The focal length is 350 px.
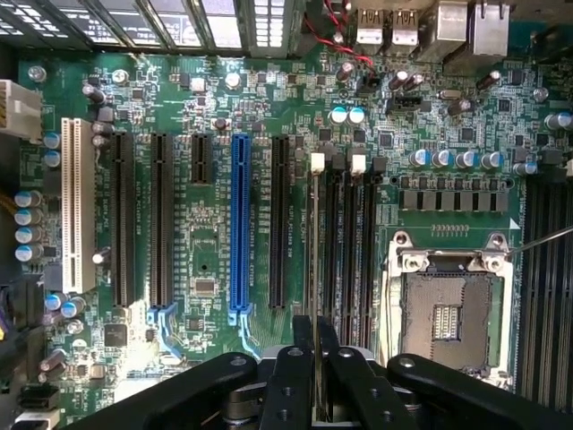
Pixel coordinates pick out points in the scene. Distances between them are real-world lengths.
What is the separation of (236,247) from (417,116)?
0.121m

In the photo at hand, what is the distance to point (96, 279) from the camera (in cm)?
18.7

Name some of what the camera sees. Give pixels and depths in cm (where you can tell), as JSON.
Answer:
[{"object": "green motherboard", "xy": [207, 260], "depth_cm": 19.0}, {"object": "ram", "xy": [313, 243]}, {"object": "white latches", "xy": [315, 161], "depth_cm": 17.3}, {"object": "open processor socket", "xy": [445, 313], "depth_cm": 19.7}]

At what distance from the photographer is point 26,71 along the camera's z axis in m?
0.180

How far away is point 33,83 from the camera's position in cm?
18.0

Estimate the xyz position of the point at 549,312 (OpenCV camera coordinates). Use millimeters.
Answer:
(152, 54, 201)

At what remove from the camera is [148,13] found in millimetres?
146

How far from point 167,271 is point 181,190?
0.142ft

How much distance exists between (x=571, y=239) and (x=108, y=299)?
0.856ft

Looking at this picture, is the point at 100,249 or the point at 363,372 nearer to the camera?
the point at 363,372

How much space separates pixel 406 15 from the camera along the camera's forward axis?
173 millimetres

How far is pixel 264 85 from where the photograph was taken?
187 mm

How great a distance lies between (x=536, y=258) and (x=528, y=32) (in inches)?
4.84

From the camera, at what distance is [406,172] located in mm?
193

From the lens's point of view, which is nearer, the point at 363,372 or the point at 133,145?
the point at 363,372

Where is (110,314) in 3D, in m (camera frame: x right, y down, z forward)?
(-0.095, 0.052, 0.189)

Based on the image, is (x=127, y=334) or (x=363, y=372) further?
(x=127, y=334)

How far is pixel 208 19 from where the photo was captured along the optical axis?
150 mm
